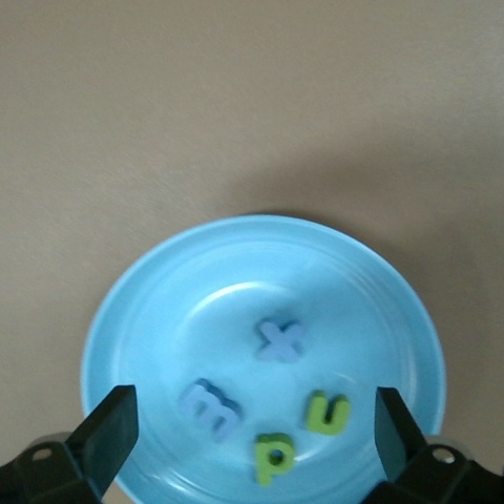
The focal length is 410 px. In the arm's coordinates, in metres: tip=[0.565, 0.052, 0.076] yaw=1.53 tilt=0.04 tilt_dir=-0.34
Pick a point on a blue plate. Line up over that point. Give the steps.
Blue plate: pixel (253, 312)
Going straight down, the gripper lands at: (265, 347)
Gap right in the image ≈ -0.007 m
Gap up in the image ≈ 0.020 m
Image right, in the arm's axes = (cos(yaw), sin(yaw)) = (cos(1.53), sin(1.53)) = (0.041, 0.999)
Image up, in the arm's axes = (-sin(yaw), cos(yaw)) = (-0.999, 0.041)
Move = gap right × image right + gap up × image up = -0.007 × (0.041, 0.999) + 0.020 × (-0.999, 0.041) = (-0.020, -0.006) m
New position = tip + move = (0.565, 0.052) + (-0.020, -0.006) = (0.545, 0.046) m
Distance to move = √((-0.020)² + (-0.006)²) = 0.021 m
Lined up to begin with (within 0.02 m)? 0.021 ≥ 0.02, so no
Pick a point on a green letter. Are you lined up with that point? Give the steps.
Green letter: pixel (274, 450)
Going straight down, the gripper lands at: (265, 347)
Gap right in the image ≈ 0.004 m
Gap up in the image ≈ -0.069 m
Image right, in the arm's axes = (cos(yaw), sin(yaw)) = (cos(1.53), sin(1.53)) = (0.041, 0.999)
Image up, in the arm's axes = (-sin(yaw), cos(yaw)) = (-0.999, 0.041)
Move = gap right × image right + gap up × image up = 0.004 × (0.041, 0.999) + (-0.069) × (-0.999, 0.041) = (0.069, 0.001) m
New position = tip + move = (0.565, 0.052) + (0.069, 0.001) = (0.634, 0.053) m
Distance to move = √(0.069² + 0.001²) = 0.069 m
Lined up (within 0.02 m)? 0.069 ≥ 0.02, so no
